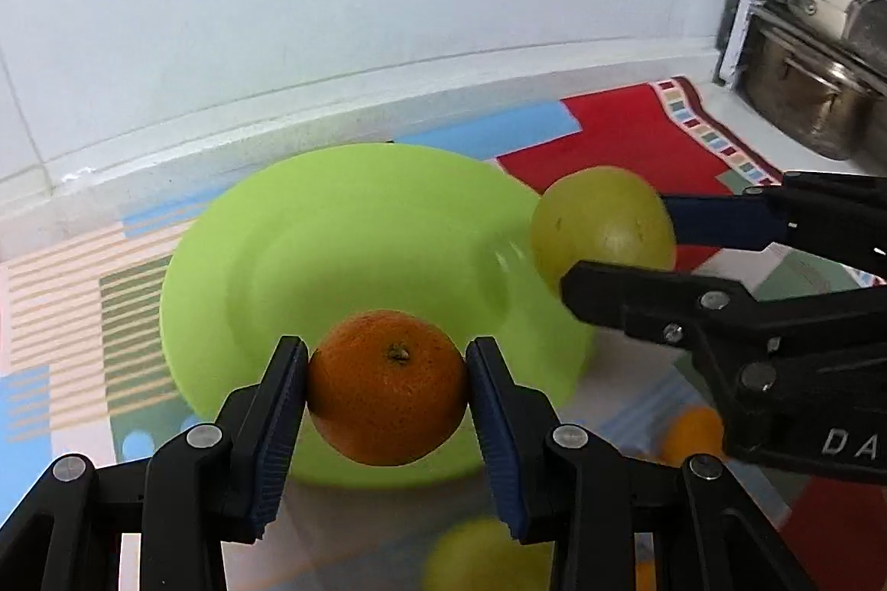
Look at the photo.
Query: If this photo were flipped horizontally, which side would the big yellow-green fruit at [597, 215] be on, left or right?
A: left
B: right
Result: A
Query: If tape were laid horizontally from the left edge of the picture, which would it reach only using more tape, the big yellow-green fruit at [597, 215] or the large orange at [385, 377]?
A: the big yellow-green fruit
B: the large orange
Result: A
